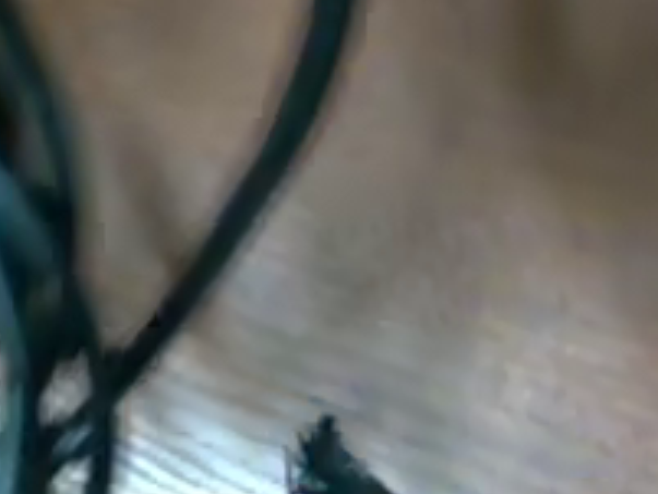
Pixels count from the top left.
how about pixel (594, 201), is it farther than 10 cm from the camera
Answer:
Yes
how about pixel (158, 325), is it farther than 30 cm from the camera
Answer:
No
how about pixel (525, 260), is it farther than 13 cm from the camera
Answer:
Yes
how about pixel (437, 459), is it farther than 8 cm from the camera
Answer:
Yes
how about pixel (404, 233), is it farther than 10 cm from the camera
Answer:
Yes
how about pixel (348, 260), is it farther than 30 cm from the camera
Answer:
No
